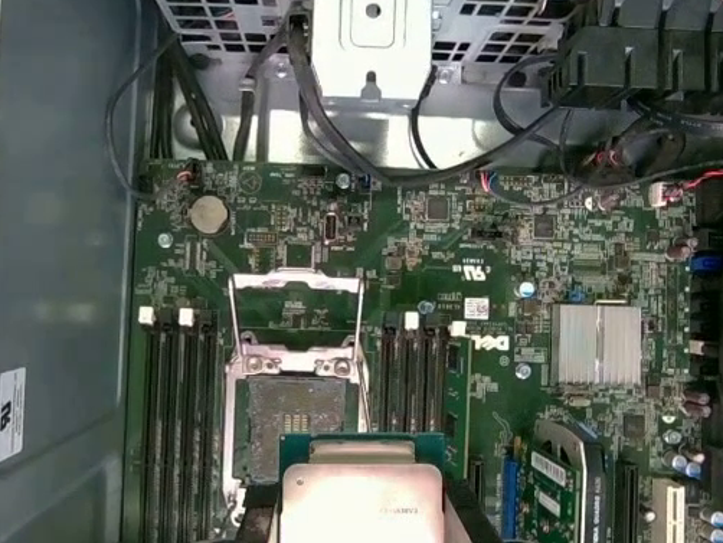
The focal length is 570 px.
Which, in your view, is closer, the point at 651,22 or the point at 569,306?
the point at 651,22

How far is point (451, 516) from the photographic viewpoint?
0.14 m

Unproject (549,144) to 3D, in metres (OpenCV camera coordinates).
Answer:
(0.100, -0.067, 0.310)

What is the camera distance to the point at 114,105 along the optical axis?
0.26 m

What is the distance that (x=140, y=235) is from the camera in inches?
11.86

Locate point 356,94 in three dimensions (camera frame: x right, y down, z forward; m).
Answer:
(-0.002, -0.071, 0.230)

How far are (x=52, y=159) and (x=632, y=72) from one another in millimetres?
236

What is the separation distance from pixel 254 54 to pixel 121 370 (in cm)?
18.7

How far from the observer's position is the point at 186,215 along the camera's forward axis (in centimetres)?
29.8

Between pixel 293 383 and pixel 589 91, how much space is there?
0.20m

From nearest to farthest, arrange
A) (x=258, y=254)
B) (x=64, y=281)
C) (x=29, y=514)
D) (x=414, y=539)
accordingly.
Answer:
(x=414, y=539)
(x=29, y=514)
(x=64, y=281)
(x=258, y=254)

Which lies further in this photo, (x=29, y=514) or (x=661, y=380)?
(x=661, y=380)

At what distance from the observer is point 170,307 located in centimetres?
29.5

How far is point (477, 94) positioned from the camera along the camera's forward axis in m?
0.33

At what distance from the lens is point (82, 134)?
0.23m

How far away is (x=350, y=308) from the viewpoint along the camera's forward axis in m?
0.31

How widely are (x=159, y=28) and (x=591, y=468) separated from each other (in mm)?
304
